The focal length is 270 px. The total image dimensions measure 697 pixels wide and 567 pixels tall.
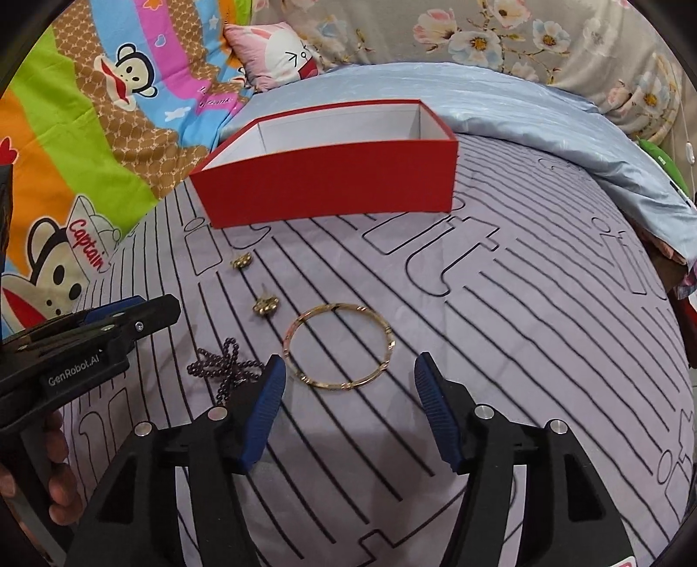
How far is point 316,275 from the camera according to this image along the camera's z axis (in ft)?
0.613

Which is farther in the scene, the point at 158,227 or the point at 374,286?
the point at 158,227

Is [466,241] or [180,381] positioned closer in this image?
[180,381]

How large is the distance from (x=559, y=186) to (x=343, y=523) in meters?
0.373

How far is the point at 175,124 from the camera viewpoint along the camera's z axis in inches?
15.46

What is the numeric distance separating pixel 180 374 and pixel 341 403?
110 millimetres

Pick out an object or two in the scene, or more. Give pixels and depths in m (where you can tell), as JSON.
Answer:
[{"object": "dark bead string", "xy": [228, 368]}, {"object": "red box", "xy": [331, 183], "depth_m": 0.201}, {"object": "bed", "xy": [501, 305], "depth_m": 0.151}, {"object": "gold bangle", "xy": [340, 346]}]

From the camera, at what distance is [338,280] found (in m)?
0.182

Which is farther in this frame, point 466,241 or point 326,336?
point 466,241

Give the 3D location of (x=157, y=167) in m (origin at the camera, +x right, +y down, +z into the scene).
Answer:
(-0.375, -0.247, 0.386)

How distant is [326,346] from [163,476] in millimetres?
112

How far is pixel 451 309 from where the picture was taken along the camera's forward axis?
15.6 cm

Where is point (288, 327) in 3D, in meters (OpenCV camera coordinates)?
(-0.038, 0.021, 0.164)

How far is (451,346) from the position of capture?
141 mm

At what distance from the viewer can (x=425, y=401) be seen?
0.102m

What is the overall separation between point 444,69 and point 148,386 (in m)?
1.178

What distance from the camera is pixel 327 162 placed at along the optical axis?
185mm

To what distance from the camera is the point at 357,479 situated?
104 mm
